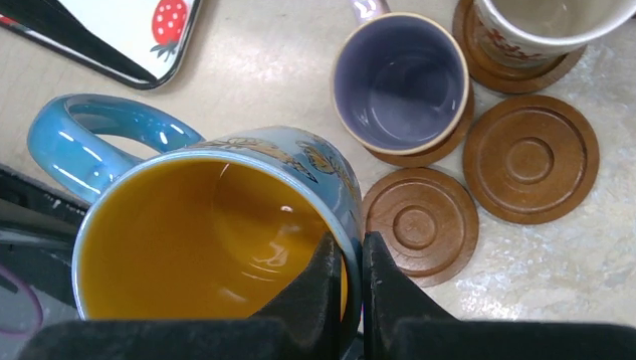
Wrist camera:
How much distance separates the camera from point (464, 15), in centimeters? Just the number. 35.9
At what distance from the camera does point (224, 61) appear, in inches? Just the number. 17.3
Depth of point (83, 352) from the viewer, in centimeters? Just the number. 3.4
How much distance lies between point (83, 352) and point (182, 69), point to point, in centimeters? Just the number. 45.2
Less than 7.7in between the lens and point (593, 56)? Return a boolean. false
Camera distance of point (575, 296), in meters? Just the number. 0.359
